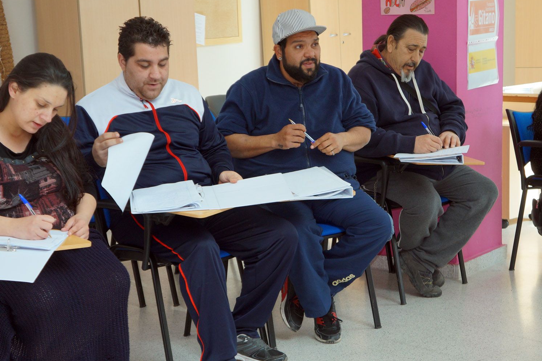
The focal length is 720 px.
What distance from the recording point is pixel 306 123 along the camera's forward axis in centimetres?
291

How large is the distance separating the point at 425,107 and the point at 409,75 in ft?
0.53

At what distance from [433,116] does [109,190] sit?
5.41 ft

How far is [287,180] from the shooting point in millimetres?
2518

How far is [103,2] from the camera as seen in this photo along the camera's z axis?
4433mm

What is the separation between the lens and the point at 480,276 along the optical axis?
3.48 meters

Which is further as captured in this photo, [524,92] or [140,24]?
[524,92]

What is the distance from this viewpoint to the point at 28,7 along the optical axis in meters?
4.60

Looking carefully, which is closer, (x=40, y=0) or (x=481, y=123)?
(x=481, y=123)

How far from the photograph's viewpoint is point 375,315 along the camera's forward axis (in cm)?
288

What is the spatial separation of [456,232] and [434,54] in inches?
33.7

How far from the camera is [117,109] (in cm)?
258

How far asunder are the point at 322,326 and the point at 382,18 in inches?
61.7

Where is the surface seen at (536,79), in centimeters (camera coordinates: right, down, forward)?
(254, -97, 680)

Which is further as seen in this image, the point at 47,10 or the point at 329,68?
the point at 47,10

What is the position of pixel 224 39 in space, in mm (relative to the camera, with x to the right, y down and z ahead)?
(-401, -1229, 6346)

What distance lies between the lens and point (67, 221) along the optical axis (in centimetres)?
218

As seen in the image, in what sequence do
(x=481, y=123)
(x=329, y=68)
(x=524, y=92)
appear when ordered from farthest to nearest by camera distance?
(x=524, y=92) > (x=481, y=123) > (x=329, y=68)

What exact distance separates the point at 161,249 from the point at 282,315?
0.69m

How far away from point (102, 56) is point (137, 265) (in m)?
1.80

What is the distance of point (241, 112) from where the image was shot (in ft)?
9.56

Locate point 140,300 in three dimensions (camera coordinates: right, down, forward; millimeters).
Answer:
(-583, 540, 3275)

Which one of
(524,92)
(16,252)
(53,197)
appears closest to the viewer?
(16,252)
